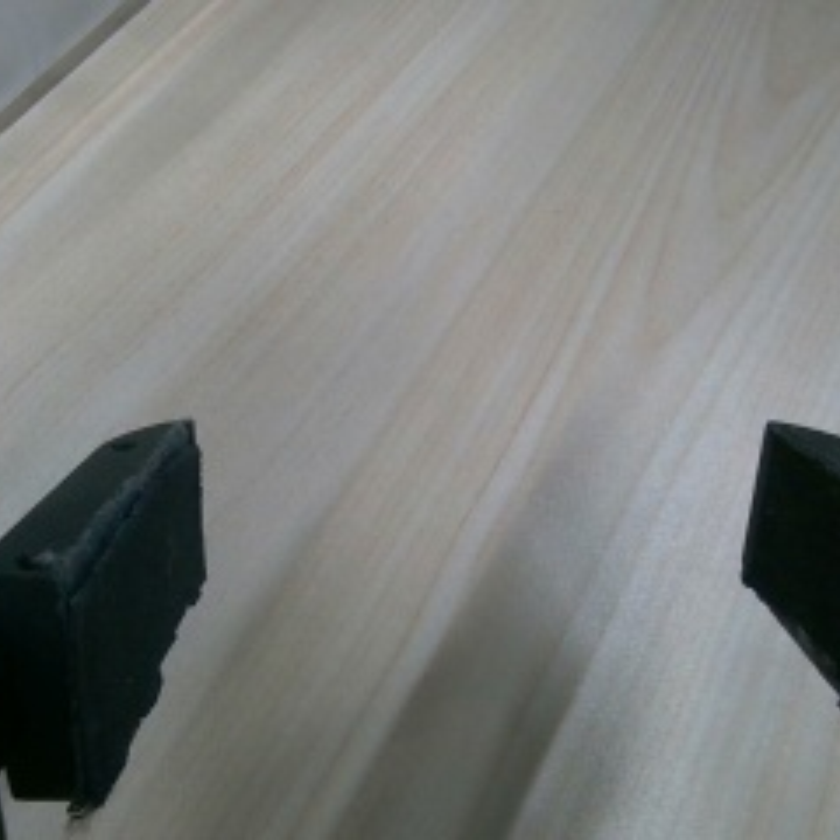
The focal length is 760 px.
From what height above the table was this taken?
It's 13.1 cm up.

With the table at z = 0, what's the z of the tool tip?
The tips are 2.6 cm up.

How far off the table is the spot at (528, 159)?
Its height is 0.0 cm.

